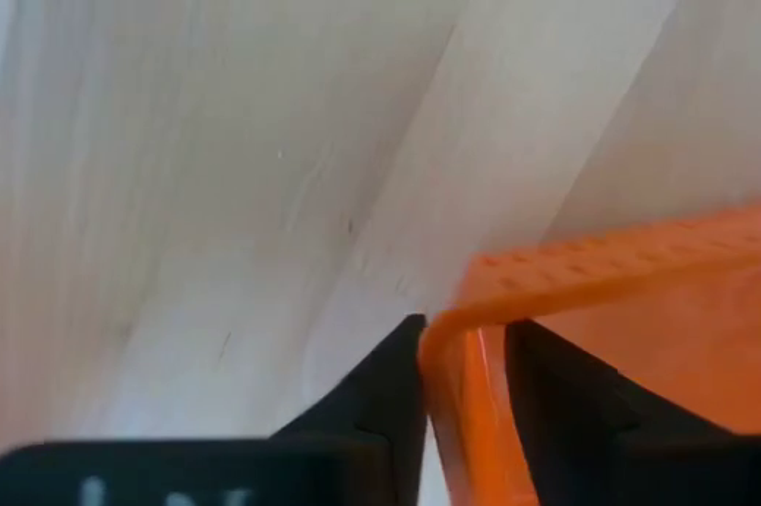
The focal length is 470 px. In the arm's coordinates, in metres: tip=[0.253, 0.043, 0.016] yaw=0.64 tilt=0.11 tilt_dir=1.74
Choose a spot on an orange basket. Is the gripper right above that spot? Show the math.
Orange basket: pixel (722, 301)
Spot straight below the gripper: (451, 307)
Gap right in the image: about 0.074 m
Gap up in the image: about 0.002 m
Image right, in the arm's axes = (cos(yaw), sin(yaw)) = (cos(0.64), sin(0.64)) = (0.802, 0.597)
Image up, in the arm's axes = (-sin(yaw), cos(yaw)) = (-0.597, 0.802)
Move = gap right * image right + gap up * image up = 0.074 * (0.802, 0.597) + 0.002 * (-0.597, 0.802) = (0.058, 0.046) m
Goal = tip + move = (0.253, 0.043) + (0.058, 0.046) = (0.311, 0.089) m
Distance to move = sqrt(0.058^2 + 0.046^2) = 0.074 m
Lined up (within 0.02 m)? 0.074 >= 0.02, so no
